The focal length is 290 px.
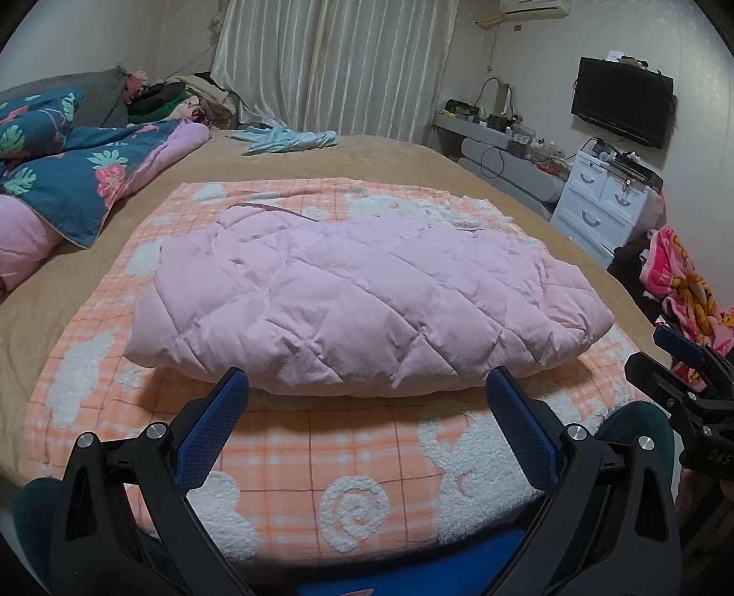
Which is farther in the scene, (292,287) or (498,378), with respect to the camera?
(292,287)

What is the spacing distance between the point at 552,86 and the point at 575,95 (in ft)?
1.219

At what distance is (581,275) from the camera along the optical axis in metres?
0.348

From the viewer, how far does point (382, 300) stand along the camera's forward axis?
0.258m

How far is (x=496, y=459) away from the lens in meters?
0.255

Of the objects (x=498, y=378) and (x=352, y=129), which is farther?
(x=352, y=129)

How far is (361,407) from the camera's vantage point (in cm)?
27.8

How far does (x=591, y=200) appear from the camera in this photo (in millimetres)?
1189

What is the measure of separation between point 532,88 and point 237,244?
2714mm

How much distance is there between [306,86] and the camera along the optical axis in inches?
82.88

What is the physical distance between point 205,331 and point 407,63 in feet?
9.958

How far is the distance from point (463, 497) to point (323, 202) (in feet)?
2.119

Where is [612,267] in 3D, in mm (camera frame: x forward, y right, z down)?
(1017, 1171, -136)

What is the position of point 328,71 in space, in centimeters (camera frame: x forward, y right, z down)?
(206.9, -34.9, -207.8)

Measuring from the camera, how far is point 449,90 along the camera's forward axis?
95.70 inches

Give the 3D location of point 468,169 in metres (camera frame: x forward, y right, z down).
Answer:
(2.171, 0.857, -1.074)

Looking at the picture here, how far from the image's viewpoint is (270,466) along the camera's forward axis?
0.722ft

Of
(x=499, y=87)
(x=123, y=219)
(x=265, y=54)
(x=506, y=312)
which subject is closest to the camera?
(x=506, y=312)

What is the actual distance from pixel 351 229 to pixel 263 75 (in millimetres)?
2627

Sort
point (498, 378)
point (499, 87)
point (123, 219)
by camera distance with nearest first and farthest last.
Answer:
point (498, 378)
point (123, 219)
point (499, 87)

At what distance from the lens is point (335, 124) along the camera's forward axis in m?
2.439

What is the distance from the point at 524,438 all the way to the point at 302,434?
0.220 metres
